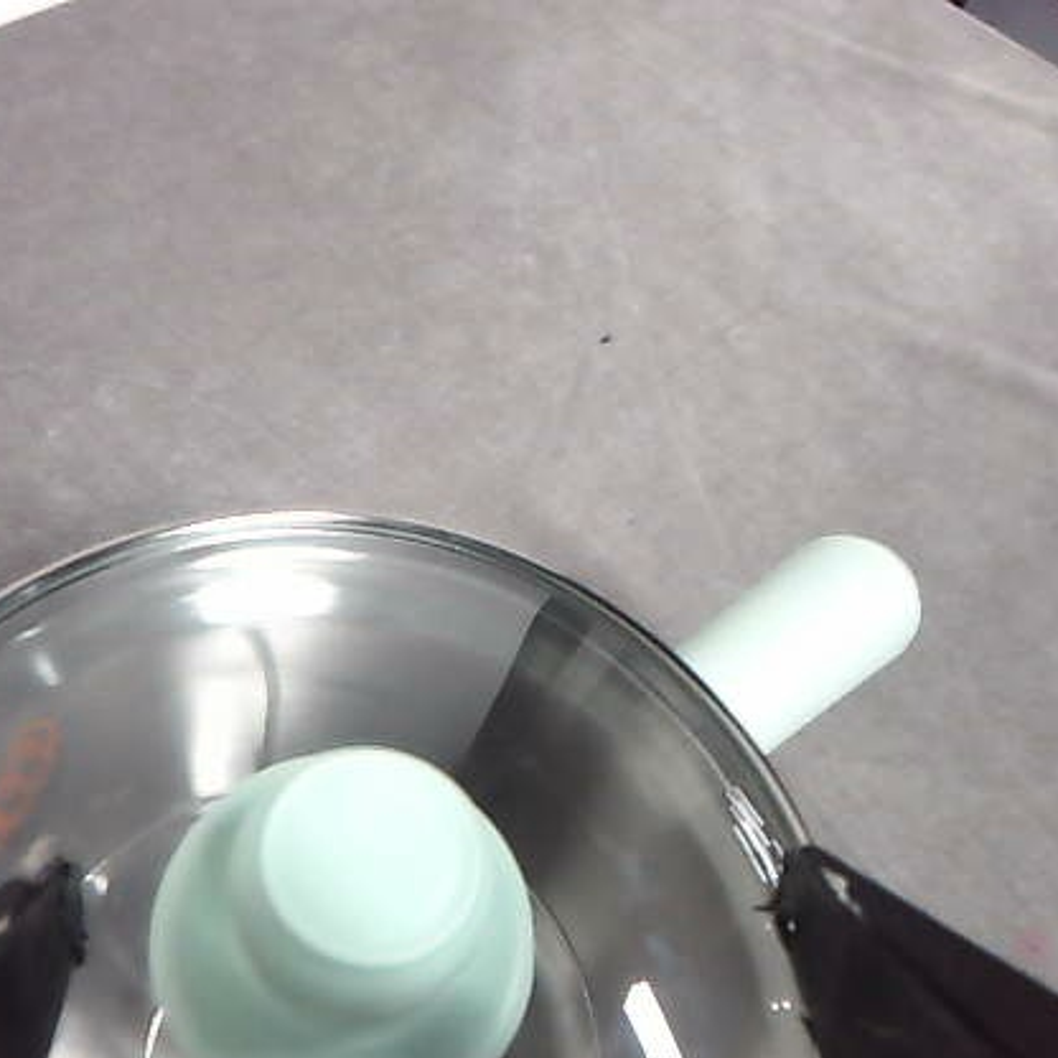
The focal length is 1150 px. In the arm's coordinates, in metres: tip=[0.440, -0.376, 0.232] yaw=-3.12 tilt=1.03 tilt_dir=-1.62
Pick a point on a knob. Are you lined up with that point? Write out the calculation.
Knob: at (342, 944)
Going straight down, the gripper lands at: (433, 924)
Offset right in the image ≈ -0.010 m
Offset up in the image ≈ -0.002 m
Image right, in the arm's axes = (cos(yaw), sin(yaw)) = (cos(-3.12), sin(-3.12)) = (-1.000, -0.022)
Image up, in the arm's axes = (-sin(yaw), cos(yaw)) = (0.022, -1.000)
Move = offset right * image right + offset up * image up = -0.010 * (-1.000, -0.022) + (-0.002) * (0.022, -1.000) = (0.010, 0.002) m
New position = tip + move = (0.440, -0.376) + (0.010, 0.002) = (0.450, -0.374) m
Distance to move = sqrt(0.010^2 + 0.002^2) = 0.010 m
Lined up (within 0.02 m)? 0.010 < 0.02, so yes
